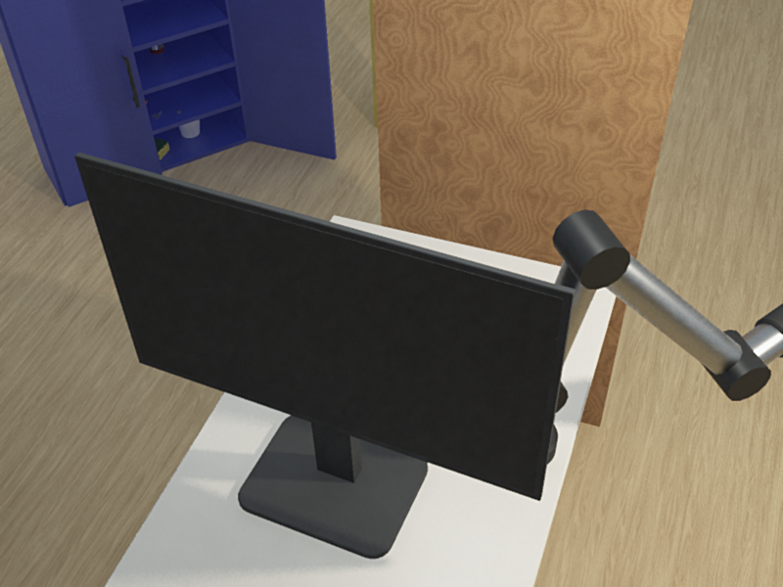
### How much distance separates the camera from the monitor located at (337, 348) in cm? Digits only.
109

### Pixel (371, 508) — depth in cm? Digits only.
126

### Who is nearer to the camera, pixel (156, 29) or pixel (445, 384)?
pixel (445, 384)

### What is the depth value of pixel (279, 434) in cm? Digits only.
135

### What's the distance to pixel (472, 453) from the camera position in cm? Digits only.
112

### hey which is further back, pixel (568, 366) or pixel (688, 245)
pixel (688, 245)

